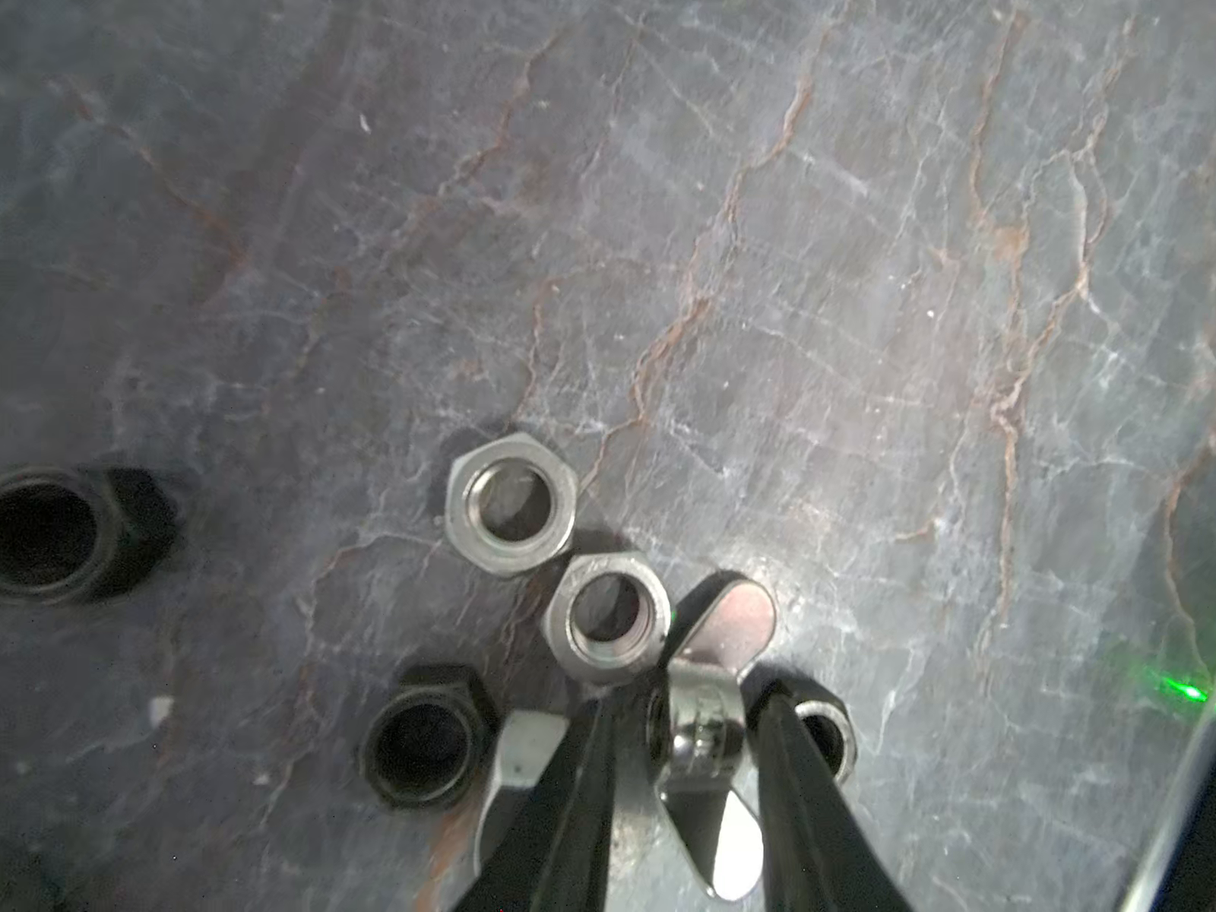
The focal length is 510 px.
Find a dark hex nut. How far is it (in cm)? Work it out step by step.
Location: (432, 733)
Opposite edges: (383, 708), (480, 767)
Apparent size = √((480 - 383)² + (767 - 708)²) = 114 px
Physical size ≈ 2.0 cm
Distance = focal length · physical size / apparent size = 510 · 2.0 / 114 = 8.9 cm
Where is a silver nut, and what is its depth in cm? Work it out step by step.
Location: (503, 555)
Opposite edges: (447, 497), (575, 511)
Apparent size = √((575 - 447)² + (511 - 497)²) = 129 px
Physical size ≈ 2.3 cm
Distance = focal length · physical size / apparent size = 510 · 2.3 / 129 = 9.1 cm
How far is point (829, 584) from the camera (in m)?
0.12
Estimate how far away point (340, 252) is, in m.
0.10
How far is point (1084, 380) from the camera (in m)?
0.15
